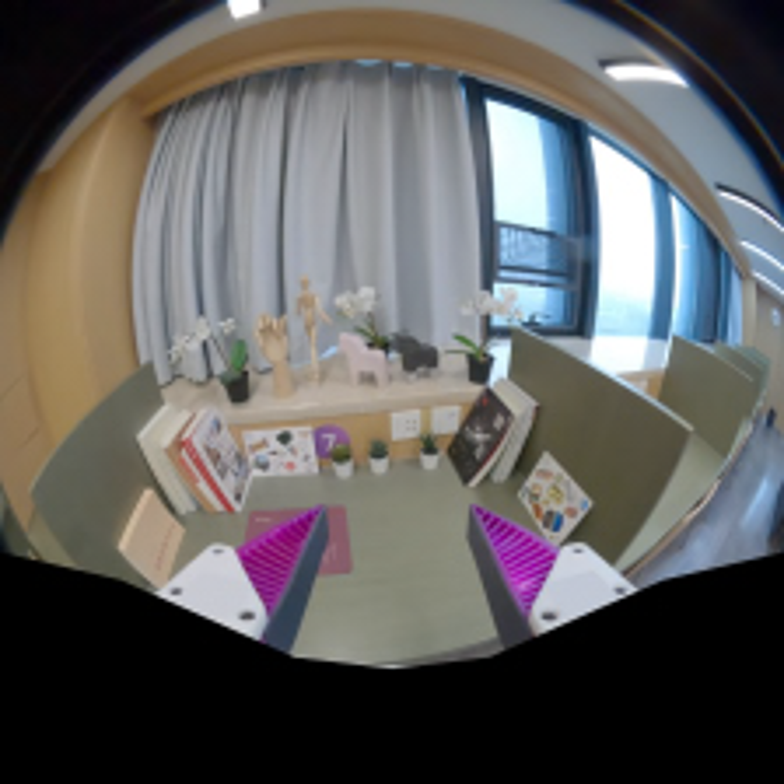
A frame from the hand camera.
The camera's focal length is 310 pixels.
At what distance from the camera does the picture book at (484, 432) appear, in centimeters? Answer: 81.2 cm
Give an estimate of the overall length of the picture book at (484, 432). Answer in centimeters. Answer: 24.9 cm
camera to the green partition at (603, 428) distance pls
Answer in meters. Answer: 0.504 m
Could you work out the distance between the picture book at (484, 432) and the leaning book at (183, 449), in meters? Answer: 0.798 m
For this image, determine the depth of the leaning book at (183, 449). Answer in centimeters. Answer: 62.4 cm
